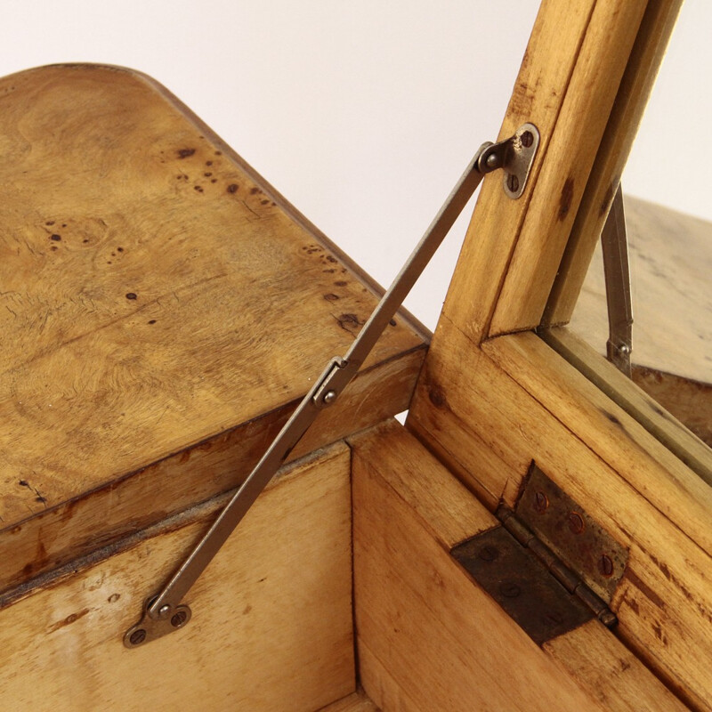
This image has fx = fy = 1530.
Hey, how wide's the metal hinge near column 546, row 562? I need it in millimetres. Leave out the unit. 39
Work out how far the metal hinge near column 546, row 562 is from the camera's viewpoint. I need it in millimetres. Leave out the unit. 490
